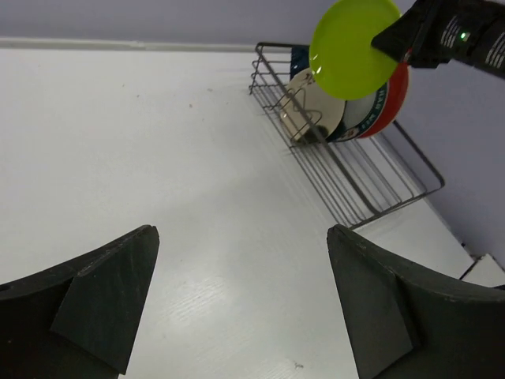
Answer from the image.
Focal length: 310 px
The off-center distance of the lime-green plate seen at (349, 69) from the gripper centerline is 15.4 centimeters to the right.
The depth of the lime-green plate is 47.5 centimeters.
